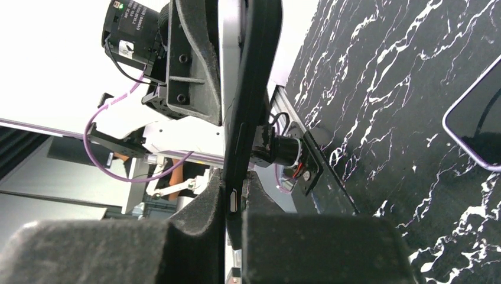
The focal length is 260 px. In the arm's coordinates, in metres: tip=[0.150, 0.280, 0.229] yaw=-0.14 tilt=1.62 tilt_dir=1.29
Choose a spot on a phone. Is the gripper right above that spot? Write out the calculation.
Phone: pixel (472, 118)
Where the gripper would land: (498, 232)
Error right in the image: about 0.050 m (measured in the arm's xy plane; from this camera angle, the point appears left of the landing spot)
Error up in the image: about 0.080 m
Image right, in the arm's axes = (cos(yaw), sin(yaw)) = (cos(-0.14), sin(-0.14)) = (0.990, -0.140)
Image up, in the arm's axes = (-sin(yaw), cos(yaw)) = (0.140, 0.990)
Move = error right * image right + error up * image up = 0.050 * (0.990, -0.140) + 0.080 * (0.140, 0.990) = (0.061, 0.072) m
Target = tip + move = (0.150, 0.280) + (0.061, 0.072) = (0.211, 0.352) m
Length of the move = sqrt(0.061^2 + 0.072^2) = 0.094 m
Lined up (within 0.02 m)? 0.094 >= 0.02, so no
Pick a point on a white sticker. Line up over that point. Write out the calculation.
White sticker: pixel (126, 47)
Where the gripper would land: (498, 232)
Error right in the image: about -0.022 m
Error up in the image: about 0.156 m
Image right, in the arm's axes = (cos(yaw), sin(yaw)) = (cos(-0.14), sin(-0.14)) = (0.990, -0.140)
Image up, in the arm's axes = (-sin(yaw), cos(yaw)) = (0.140, 0.990)
Move = error right * image right + error up * image up = -0.022 * (0.990, -0.140) + 0.156 * (0.140, 0.990) = (0.000, 0.158) m
Target = tip + move = (0.150, 0.280) + (0.000, 0.158) = (0.150, 0.438) m
Length of the move = sqrt(0.000^2 + 0.158^2) = 0.158 m
Lined up already (within 0.02 m)? 0.158 >= 0.02, so no
